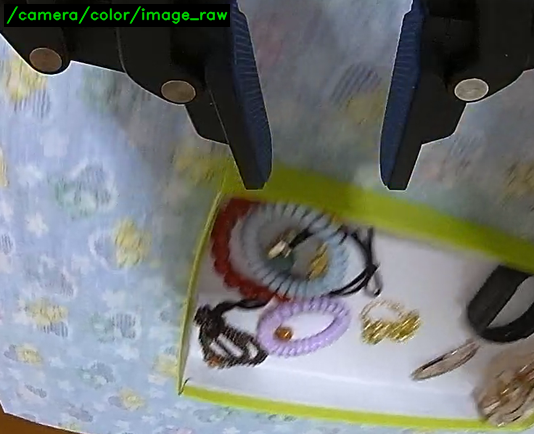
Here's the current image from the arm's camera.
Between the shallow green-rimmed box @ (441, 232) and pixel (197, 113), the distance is 0.141 m.
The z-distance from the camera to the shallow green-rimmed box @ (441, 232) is 0.193 m.
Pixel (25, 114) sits 0.189 m from the camera.
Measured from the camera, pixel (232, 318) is 0.250 m away.
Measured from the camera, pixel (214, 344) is 0.256 m away.
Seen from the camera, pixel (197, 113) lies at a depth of 0.092 m.
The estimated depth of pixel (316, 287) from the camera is 0.238 m.
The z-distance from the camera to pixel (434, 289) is 0.243 m.
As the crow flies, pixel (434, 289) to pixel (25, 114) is 0.238 m.
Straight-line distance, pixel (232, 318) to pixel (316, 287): 0.052 m.
